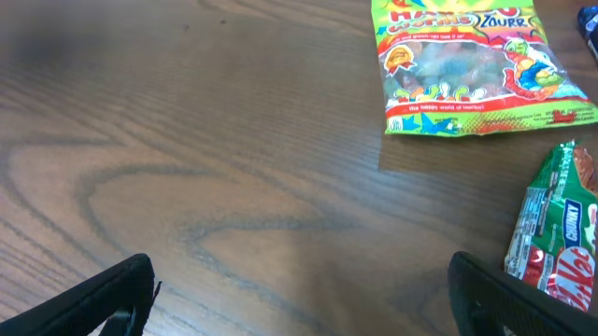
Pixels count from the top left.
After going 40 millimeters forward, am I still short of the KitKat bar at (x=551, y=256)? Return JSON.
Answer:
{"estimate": true}
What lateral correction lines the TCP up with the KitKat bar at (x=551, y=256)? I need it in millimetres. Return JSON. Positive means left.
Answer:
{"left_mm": -132}
